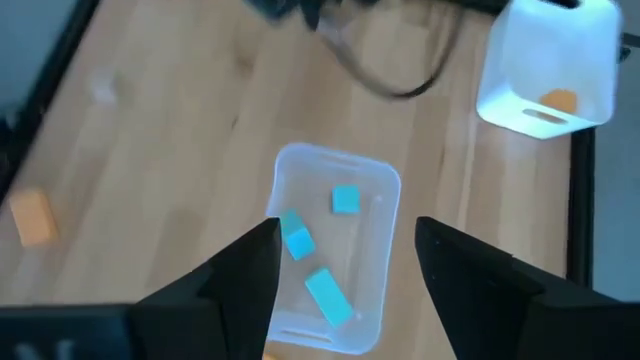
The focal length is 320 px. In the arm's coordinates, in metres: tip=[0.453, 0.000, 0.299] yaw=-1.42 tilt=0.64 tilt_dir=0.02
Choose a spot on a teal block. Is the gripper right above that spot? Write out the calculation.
Teal block: at (321, 284)
Going straight down, the gripper lands at: (305, 259)
Gap right in the picture ≈ 0.017 m
Gap up in the picture ≈ -0.029 m
Picture right, in the arm's axes = (cos(yaw), sin(yaw)) = (cos(-1.42), sin(-1.42)) = (0.150, -0.989)
Picture up, in the arm's axes = (-sin(yaw), cos(yaw)) = (0.989, 0.150)
Move = gap right · picture right + gap up · picture up = 0.017 · (0.150, -0.989) + (-0.029) · (0.989, 0.150) = (-0.026, -0.021) m
New position = tip + move = (0.453, 0.000) + (-0.026, -0.021) = (0.427, -0.021) m
Distance to move = √((-0.026)² + (-0.021)²) = 0.033 m
Lined up (within 0.02 m)? 0.033 ≥ 0.02, so no
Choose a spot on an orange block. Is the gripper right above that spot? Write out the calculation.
Orange block: at (27, 201)
Going straight down, the gripper lands at: (305, 259)
Gap right in the picture ≈ -0.327 m
Gap up in the picture ≈ 0.064 m
Picture right, in the arm's axes = (cos(yaw), sin(yaw)) = (cos(-1.42), sin(-1.42)) = (0.150, -0.989)
Picture up, in the arm's axes = (-sin(yaw), cos(yaw)) = (0.989, 0.150)
Move = gap right · picture right + gap up · picture up = -0.327 · (0.150, -0.989) + 0.064 · (0.989, 0.150) = (0.014, 0.333) m
New position = tip + move = (0.453, 0.000) + (0.014, 0.333) = (0.467, 0.333) m
Distance to move = √(0.014² + 0.333²) = 0.333 m
Lined up (within 0.02 m)? 0.333 ≥ 0.02, so no
